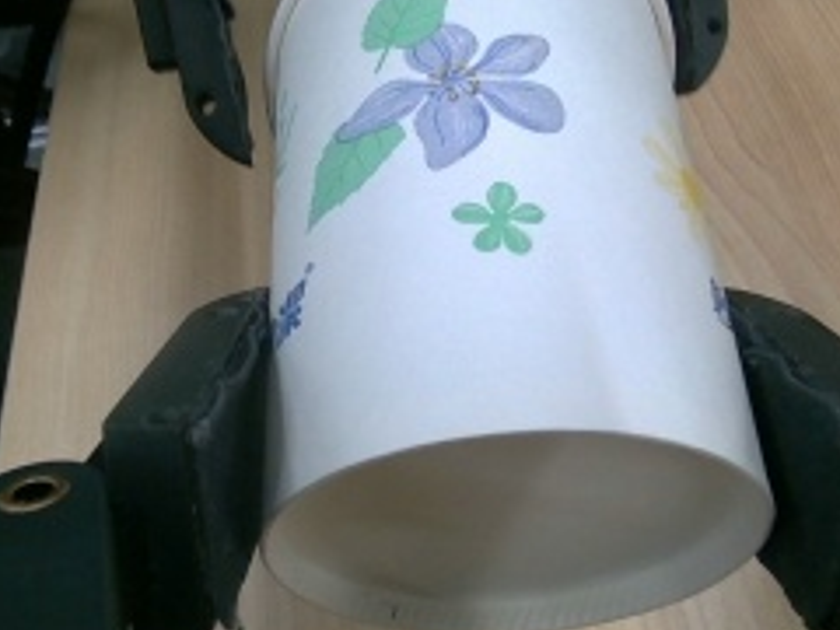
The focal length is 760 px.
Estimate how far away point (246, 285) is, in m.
0.25
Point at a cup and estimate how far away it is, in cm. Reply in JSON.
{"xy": [512, 320], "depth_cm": 7.3}
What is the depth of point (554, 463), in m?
0.07
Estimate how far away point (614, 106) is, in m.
0.09
